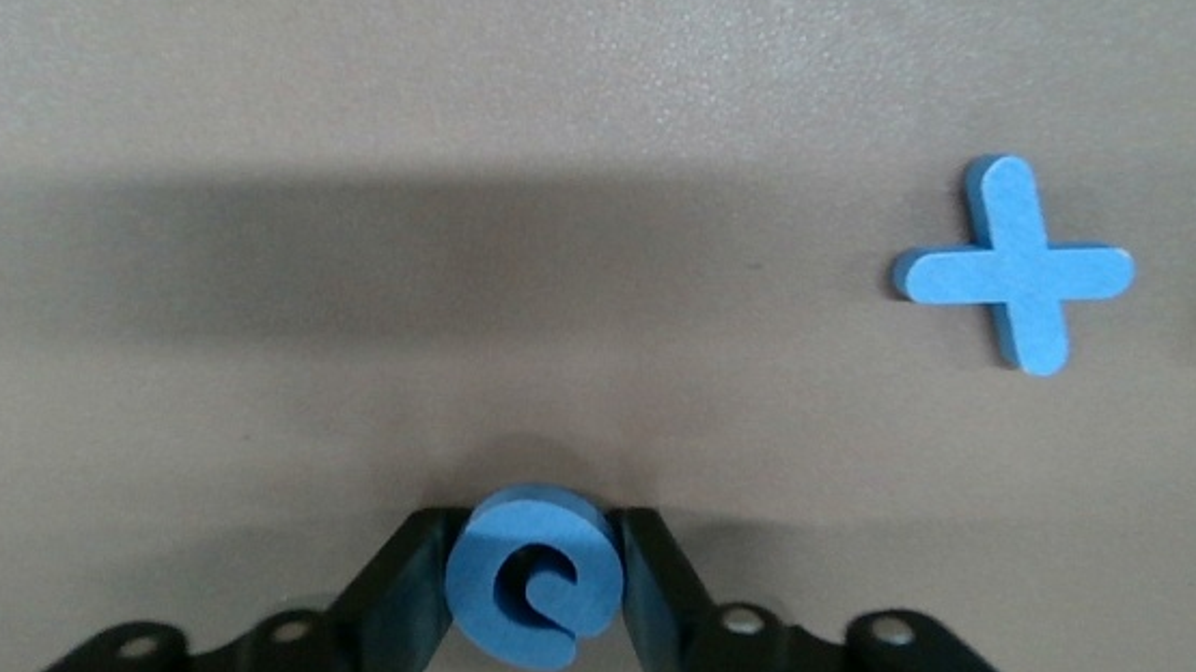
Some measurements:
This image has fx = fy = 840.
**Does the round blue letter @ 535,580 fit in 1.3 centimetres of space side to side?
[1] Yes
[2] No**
2

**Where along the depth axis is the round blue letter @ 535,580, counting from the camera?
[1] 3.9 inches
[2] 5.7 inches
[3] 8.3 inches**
2

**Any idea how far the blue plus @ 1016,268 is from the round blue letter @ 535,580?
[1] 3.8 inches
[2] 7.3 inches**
1

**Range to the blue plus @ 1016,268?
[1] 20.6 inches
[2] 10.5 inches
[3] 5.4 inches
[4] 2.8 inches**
3

